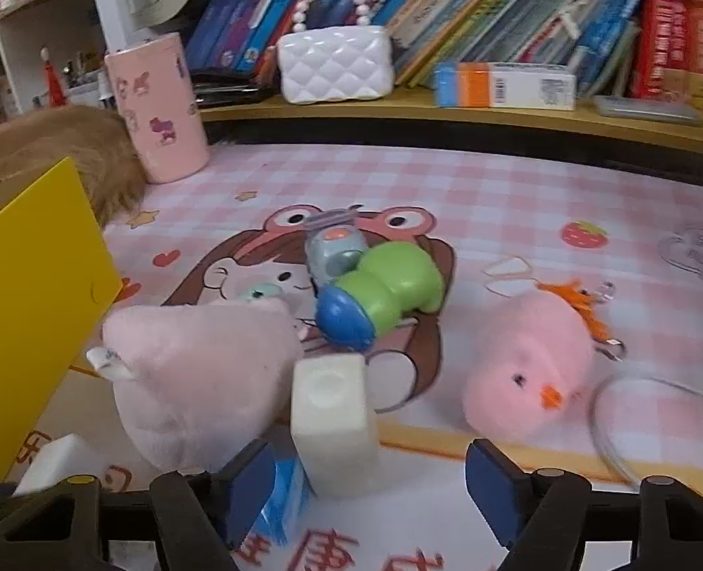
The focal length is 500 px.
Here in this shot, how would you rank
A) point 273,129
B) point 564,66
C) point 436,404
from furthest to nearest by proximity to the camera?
point 273,129 → point 564,66 → point 436,404

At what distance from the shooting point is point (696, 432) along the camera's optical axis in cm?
20.2

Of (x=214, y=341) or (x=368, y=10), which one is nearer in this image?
(x=214, y=341)

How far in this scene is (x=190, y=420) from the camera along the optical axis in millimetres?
185

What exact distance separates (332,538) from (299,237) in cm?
24.9

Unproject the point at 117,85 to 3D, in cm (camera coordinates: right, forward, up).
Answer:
(-25.2, 47.2, 22.0)

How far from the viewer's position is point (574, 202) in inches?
15.47

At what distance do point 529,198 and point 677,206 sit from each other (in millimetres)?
139

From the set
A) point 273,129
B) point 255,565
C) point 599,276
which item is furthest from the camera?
point 273,129

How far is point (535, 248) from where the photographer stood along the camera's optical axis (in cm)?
34.5

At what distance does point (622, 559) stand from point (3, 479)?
0.33 m

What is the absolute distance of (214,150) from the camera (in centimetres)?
59.5

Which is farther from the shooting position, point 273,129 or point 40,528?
point 273,129

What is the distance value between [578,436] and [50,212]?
1.108 feet

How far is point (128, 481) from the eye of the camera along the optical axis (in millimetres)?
226

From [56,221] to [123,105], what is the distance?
0.25 meters

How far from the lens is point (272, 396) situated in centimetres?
21.3

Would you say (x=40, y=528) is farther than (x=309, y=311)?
No

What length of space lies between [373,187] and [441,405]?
0.25 m

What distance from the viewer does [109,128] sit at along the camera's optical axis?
1.727 ft

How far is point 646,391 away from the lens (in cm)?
22.9

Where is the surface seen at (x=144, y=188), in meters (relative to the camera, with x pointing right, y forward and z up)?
(-0.230, 0.522, 0.111)

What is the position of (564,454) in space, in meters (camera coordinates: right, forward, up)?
(0.099, 0.210, -0.078)
